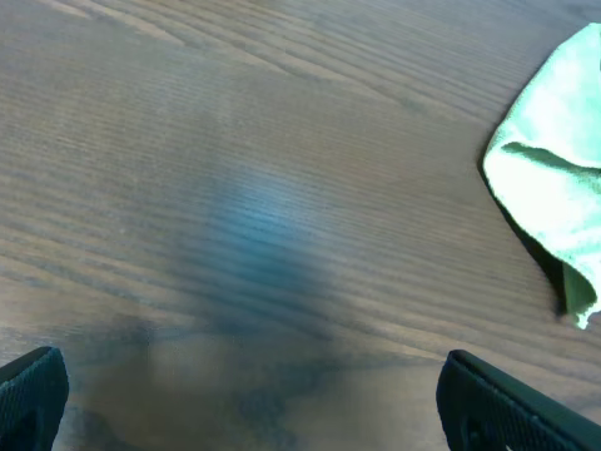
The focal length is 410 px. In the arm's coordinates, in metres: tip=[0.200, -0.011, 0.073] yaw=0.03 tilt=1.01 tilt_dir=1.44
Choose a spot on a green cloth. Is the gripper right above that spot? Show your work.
Green cloth: at (566, 150)
Where the gripper would land: (193, 410)
Gap right in the picture ≈ 0.259 m
Gap up in the picture ≈ 0.182 m
Picture right, in the arm's axes = (cos(yaw), sin(yaw)) = (cos(0.03), sin(0.03)) = (1.000, 0.030)
Picture up, in the arm's axes = (-sin(yaw), cos(yaw)) = (-0.030, 1.000)
Move = gap right × picture right + gap up × picture up = 0.259 × (1.000, 0.030) + 0.182 × (-0.030, 1.000) = (0.254, 0.190) m
Goal = tip + move = (0.200, -0.011) + (0.254, 0.190) = (0.454, 0.179) m
Length of the move = √(0.254² + 0.190²) = 0.317 m
Lined up (within 0.02 m)? 0.317 ≥ 0.02, so no
